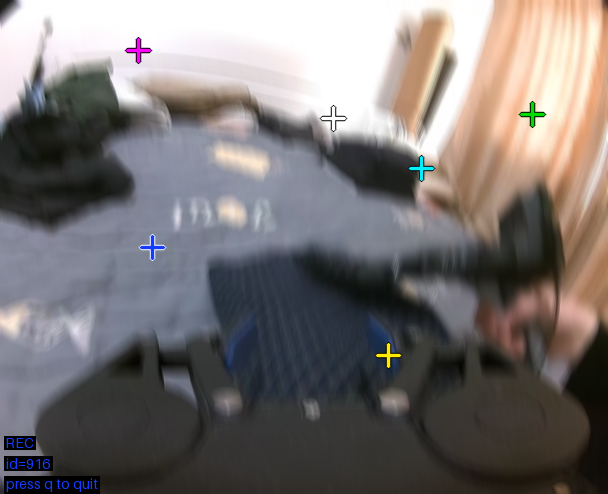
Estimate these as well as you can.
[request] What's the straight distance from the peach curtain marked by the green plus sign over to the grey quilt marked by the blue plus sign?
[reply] Somewhere around 67.8 in.
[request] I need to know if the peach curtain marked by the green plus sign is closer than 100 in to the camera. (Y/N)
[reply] Y
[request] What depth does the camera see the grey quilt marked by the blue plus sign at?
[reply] About 13.8 in from the camera.
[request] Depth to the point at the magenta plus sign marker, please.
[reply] The camera is 41.7 in from the point at the magenta plus sign marker.
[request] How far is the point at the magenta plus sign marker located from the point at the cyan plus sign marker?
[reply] Straight line: 62.2 in.
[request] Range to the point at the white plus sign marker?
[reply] Roughly 72.4 in.
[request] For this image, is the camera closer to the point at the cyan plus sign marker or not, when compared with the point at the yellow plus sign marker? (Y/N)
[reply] N
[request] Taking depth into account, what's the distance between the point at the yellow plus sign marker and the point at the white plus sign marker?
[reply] Roughly 78.6 in in a straight line.
